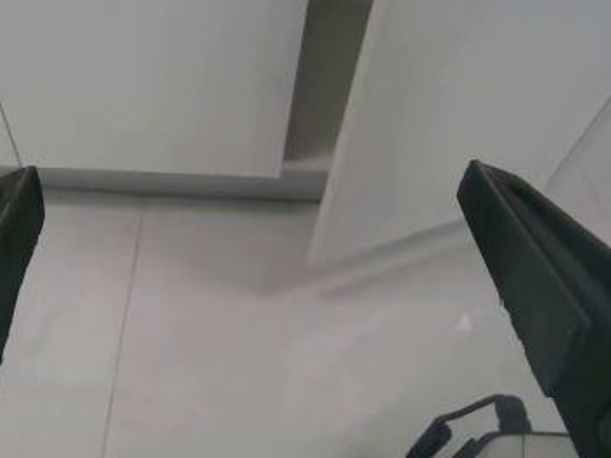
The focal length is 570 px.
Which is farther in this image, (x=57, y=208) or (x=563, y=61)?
(x=57, y=208)

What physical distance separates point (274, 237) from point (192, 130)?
231 mm

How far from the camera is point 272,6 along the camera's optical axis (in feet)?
2.04

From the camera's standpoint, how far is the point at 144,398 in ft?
2.35

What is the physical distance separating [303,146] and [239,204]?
150 millimetres

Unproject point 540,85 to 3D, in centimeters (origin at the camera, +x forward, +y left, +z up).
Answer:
(68.8, -26.3, 16.3)

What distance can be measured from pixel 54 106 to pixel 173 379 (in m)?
0.39

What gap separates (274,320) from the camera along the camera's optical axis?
2.676 feet

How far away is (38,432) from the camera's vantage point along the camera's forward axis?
0.67 metres

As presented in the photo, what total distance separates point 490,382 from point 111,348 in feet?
1.68

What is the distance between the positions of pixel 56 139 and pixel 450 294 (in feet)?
2.03

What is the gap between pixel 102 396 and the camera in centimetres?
70.7

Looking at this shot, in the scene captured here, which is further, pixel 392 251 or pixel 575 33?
pixel 392 251

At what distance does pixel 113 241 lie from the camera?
0.85 m

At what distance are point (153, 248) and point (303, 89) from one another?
0.35m

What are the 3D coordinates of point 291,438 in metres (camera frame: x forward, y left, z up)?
(0.719, 0.020, -0.260)

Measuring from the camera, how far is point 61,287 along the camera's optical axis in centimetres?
78.8

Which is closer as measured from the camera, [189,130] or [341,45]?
[189,130]

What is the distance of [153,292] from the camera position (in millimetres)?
810

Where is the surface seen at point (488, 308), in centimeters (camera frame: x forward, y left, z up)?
(89.2, -26.4, -11.7)

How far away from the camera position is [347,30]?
103.2cm
